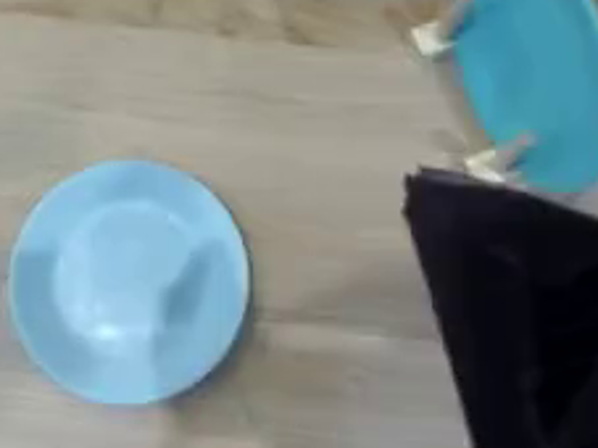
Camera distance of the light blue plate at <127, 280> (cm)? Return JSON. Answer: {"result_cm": 45.8}
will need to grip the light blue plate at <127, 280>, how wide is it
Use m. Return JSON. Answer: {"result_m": 0.116}
